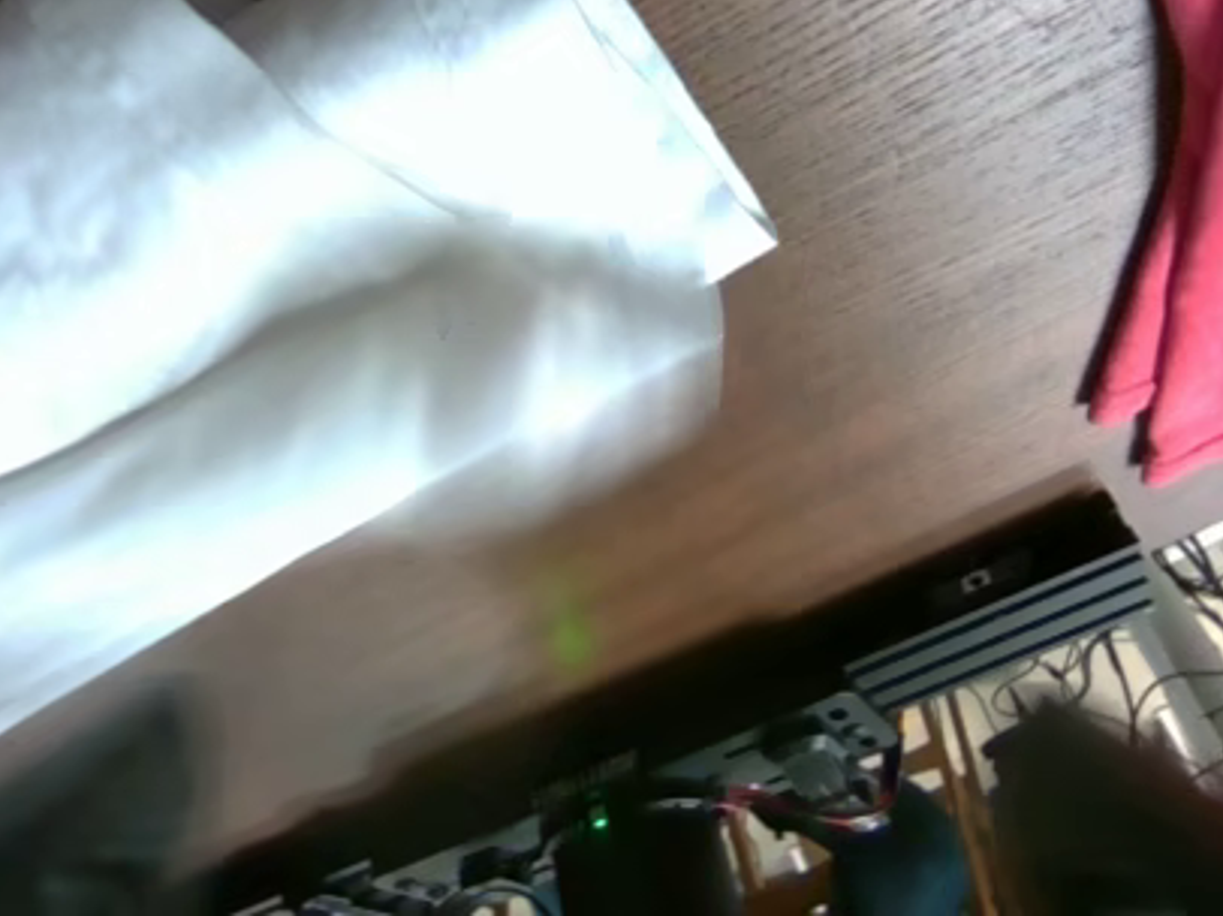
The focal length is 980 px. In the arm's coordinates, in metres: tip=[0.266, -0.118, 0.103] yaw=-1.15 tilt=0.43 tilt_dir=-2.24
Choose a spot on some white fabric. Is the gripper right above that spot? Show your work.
White fabric: pixel (236, 257)
Spot straight below the gripper: (489, 200)
Error right in the picture ≈ -0.040 m
Error up in the picture ≈ -0.006 m
Picture right, in the arm's axes = (cos(yaw), sin(yaw)) = (cos(-1.15), sin(-1.15)) = (0.408, -0.913)
Picture up, in the arm's axes = (-sin(yaw), cos(yaw)) = (0.913, 0.408)
Move = error right × picture right + error up × picture up = -0.040 × (0.408, -0.913) + (-0.006) × (0.913, 0.408) = (-0.022, 0.034) m
New position = tip + move = (0.266, -0.118) + (-0.022, 0.034) = (0.244, -0.084) m
Length of the move = √((-0.022)² + 0.034²) = 0.040 m
Lined up (within 0.02 m)? 0.040 ≥ 0.02, so no
